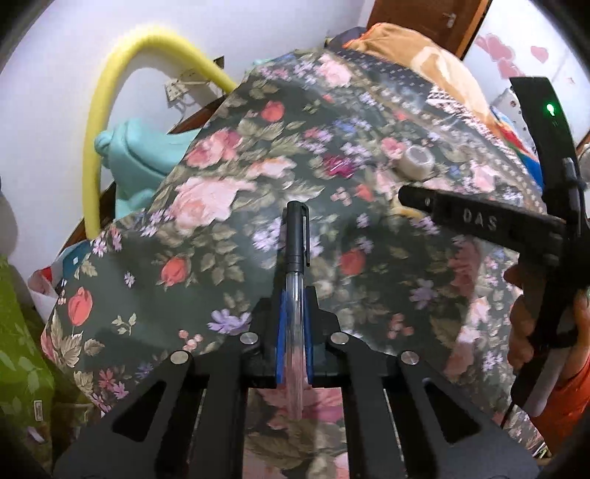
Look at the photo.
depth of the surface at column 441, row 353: 115 mm
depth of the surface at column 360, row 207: 174 mm
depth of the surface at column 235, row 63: 802 mm
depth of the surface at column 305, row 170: 170 mm
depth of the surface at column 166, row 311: 119 mm
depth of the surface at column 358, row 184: 181 mm
